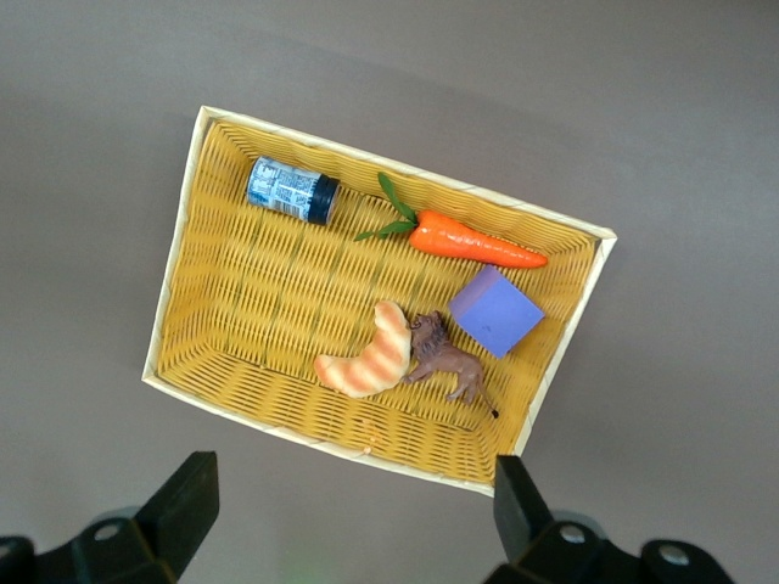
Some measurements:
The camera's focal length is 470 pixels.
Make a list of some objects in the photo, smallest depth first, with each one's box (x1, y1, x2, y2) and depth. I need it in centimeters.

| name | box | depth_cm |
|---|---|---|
| blue bottle | [247, 157, 338, 225] | 43.1 |
| purple block | [449, 265, 544, 358] | 43.9 |
| orange toy carrot | [355, 173, 548, 269] | 45.1 |
| toy croissant | [314, 301, 411, 398] | 48.2 |
| brown lion figurine | [402, 311, 499, 417] | 48.3 |
| yellow wicker basket | [144, 107, 616, 494] | 51.1 |

